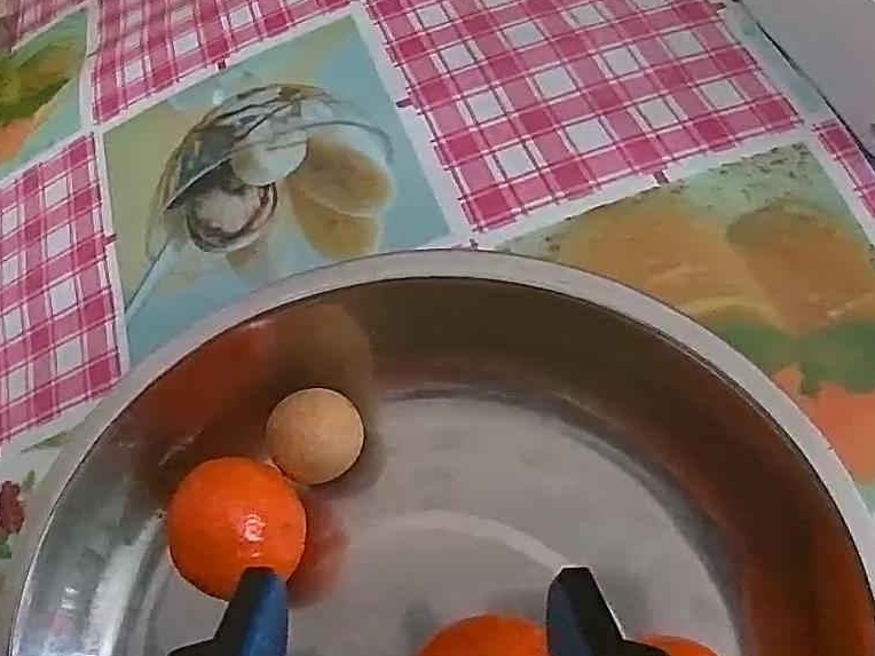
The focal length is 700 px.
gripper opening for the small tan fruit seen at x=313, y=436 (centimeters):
2.5
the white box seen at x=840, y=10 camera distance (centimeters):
16.8
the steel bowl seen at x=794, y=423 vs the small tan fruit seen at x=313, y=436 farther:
small tan fruit
